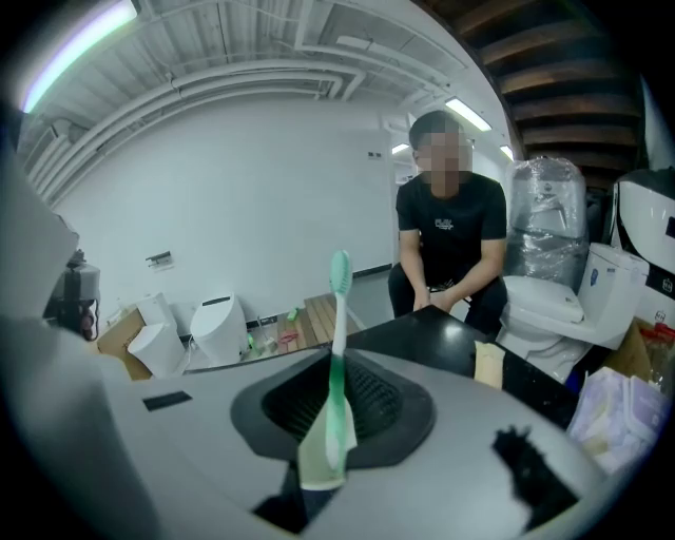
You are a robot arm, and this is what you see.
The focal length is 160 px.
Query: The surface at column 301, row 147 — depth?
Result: 56.1 in.
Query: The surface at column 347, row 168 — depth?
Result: 64.7 in.
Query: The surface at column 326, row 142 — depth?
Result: 58.8 in.
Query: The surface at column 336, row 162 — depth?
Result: 62.6 in.
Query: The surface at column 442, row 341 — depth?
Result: 8.7 in.
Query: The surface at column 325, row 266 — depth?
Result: 73.5 in.
